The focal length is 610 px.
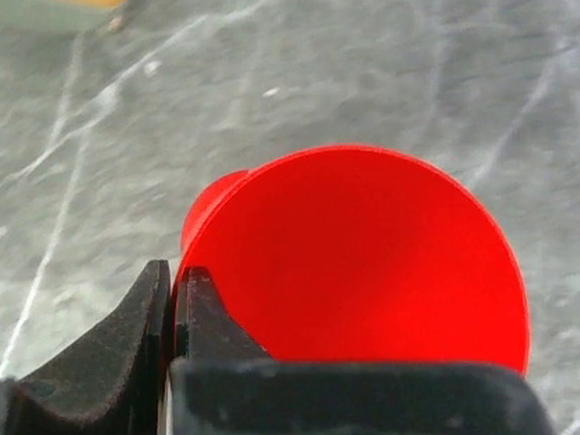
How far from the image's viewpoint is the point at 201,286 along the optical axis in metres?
0.120

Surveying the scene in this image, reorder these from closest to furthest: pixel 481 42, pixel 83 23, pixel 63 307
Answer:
pixel 83 23 → pixel 63 307 → pixel 481 42

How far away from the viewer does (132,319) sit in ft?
0.325

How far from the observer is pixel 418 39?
1.264 ft

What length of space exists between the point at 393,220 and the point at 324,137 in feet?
0.787

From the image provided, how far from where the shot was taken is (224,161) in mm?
374

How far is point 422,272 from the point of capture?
147 millimetres

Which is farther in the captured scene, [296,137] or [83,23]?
[296,137]

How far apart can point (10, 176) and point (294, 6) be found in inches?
8.22

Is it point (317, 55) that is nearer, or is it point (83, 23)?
point (83, 23)

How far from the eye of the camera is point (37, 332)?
0.362 meters

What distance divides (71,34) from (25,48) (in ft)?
0.103

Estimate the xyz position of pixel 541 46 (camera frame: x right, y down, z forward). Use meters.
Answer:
(0.152, -0.104, 0.391)

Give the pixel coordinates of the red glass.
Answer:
(362, 253)

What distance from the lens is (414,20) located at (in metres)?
0.385

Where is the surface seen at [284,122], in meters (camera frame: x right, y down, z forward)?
(-0.004, -0.059, 0.377)

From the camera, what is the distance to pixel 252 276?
5.87 inches
